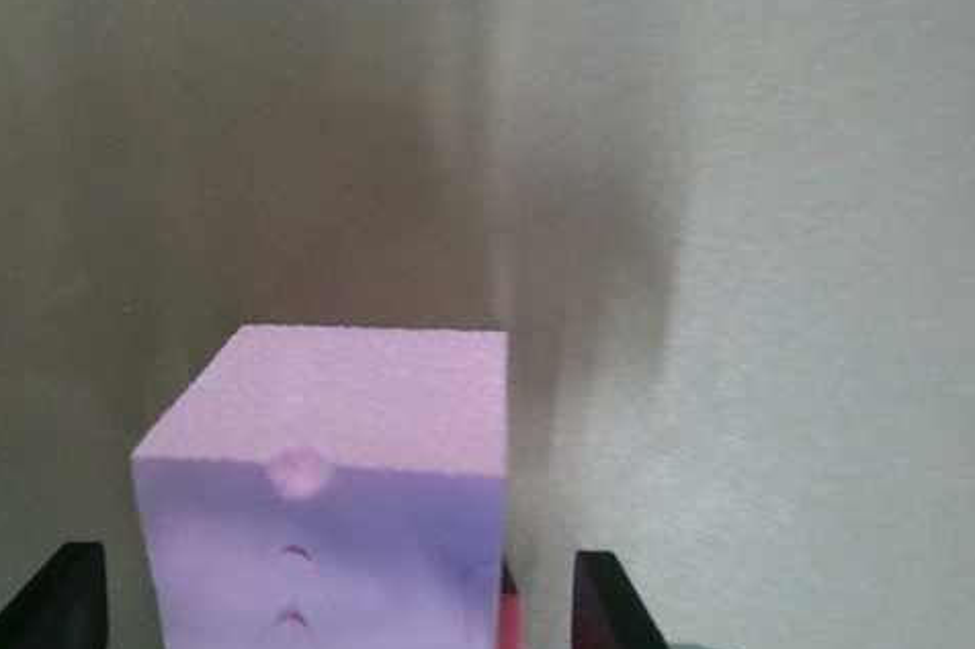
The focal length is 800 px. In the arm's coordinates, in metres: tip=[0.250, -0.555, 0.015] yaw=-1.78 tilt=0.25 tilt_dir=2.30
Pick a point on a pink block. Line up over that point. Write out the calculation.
Pink block: at (326, 613)
Spot straight below the gripper: (341, 591)
Offset right in the image ≈ 0.005 m
Offset up in the image ≈ 0.019 m (measured in the arm's xy plane; from this camera angle, the point appears below the landing spot)
Image right, in the arm's axes = (cos(yaw), sin(yaw)) = (cos(-1.78), sin(-1.78)) = (-0.208, -0.978)
Image up, in the arm's axes = (-sin(yaw), cos(yaw)) = (0.978, -0.208)
Move = offset right × image right + offset up × image up = 0.005 × (-0.208, -0.978) + 0.019 × (0.978, -0.208) = (0.018, -0.009) m
Goal = tip + move = (0.250, -0.555) + (0.018, -0.009) = (0.268, -0.564) m
Length of the move = √(0.018² + (-0.009)²) = 0.02012 m
Already lined up (within 0.02 m)? 0.02012 ≥ 0.02, so no
